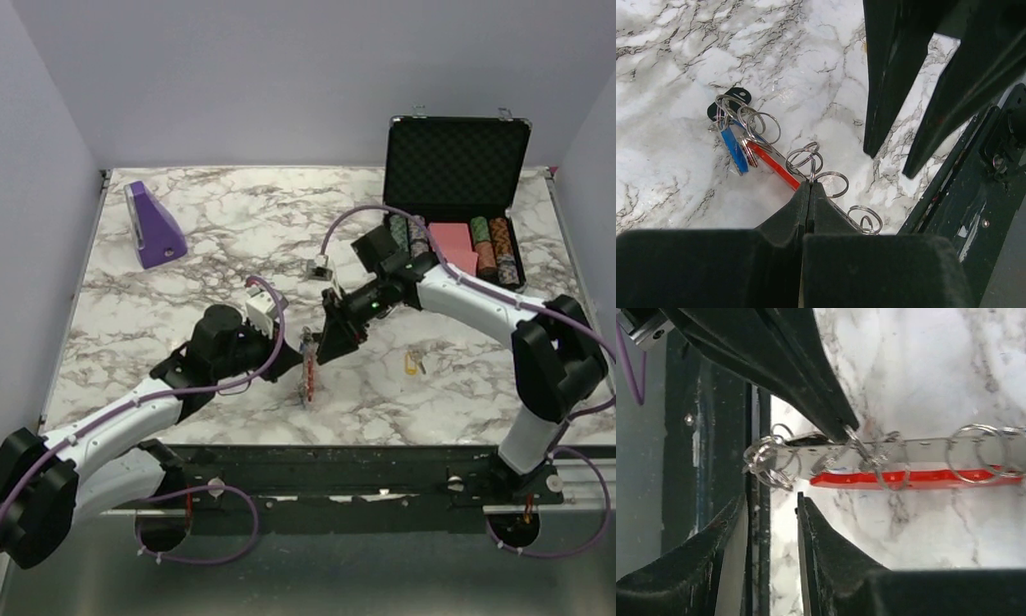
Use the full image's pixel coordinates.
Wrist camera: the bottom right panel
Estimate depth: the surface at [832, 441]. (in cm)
17.2
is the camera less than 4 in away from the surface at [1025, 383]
No.
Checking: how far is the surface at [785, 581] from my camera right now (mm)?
302
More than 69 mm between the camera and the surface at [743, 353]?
Yes.
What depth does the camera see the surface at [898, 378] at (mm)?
262
